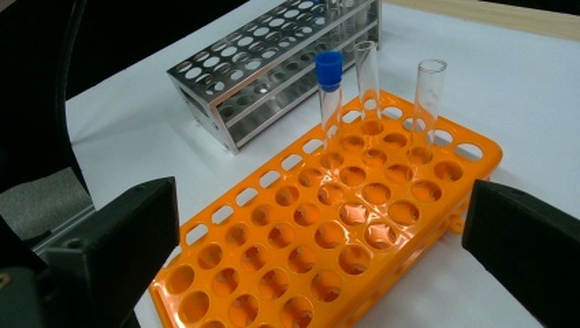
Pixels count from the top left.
How long is the blue cap, measured along its longest visible side?
Around 2.3 centimetres

How wide must the gripper open to fit around the blue cap?
Around 1.4 centimetres

I want to know how far the orange rack located at (302, 243) is from the camera.
Around 19.0 centimetres

